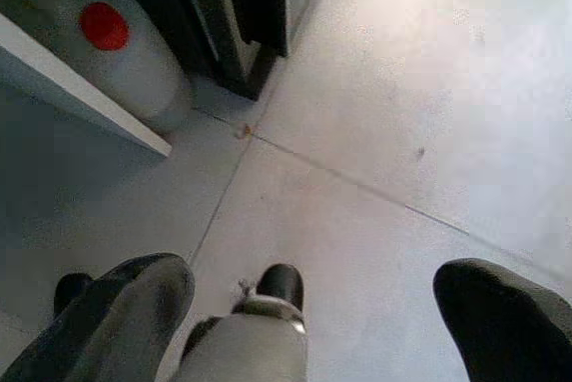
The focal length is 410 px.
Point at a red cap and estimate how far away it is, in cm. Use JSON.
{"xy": [104, 26], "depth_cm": 38.8}
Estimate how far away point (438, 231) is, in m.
0.613
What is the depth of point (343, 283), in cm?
61.7
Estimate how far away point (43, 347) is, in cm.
6.1
